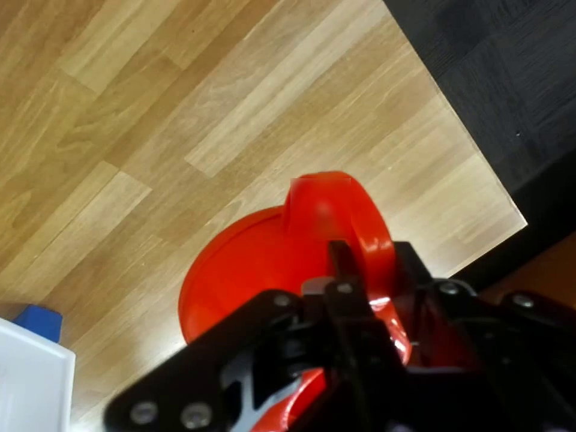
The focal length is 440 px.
the teapot at pixel 246,264 camera distance: 187mm.
range the spot at pixel 68,372 to the teapot at pixel 246,264: 223mm.
the spot at pixel 15,410 or the spot at pixel 68,372 in front: The spot at pixel 15,410.
the spot at pixel 361,386-the spot at pixel 316,321 closer to camera: The spot at pixel 361,386.
the spot at pixel 337,260 vs the spot at pixel 529,284 nearer camera: The spot at pixel 337,260.
d(the spot at pixel 316,321, the spot at pixel 15,410): 251mm.
